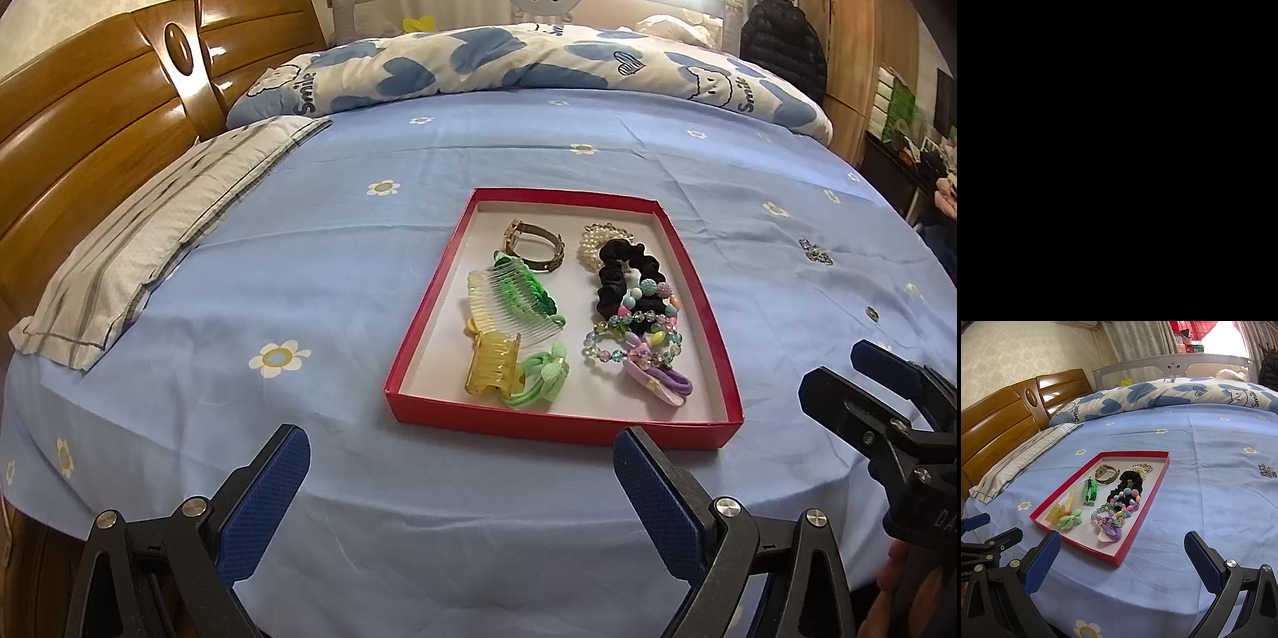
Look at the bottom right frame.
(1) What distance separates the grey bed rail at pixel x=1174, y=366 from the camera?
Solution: 1.17 m
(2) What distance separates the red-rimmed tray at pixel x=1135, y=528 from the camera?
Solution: 0.21 m
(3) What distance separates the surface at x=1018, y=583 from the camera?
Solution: 0.05 m
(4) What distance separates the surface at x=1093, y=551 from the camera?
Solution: 0.17 m
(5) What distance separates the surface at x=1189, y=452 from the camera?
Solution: 0.37 m
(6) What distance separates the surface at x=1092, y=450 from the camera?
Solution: 0.55 m
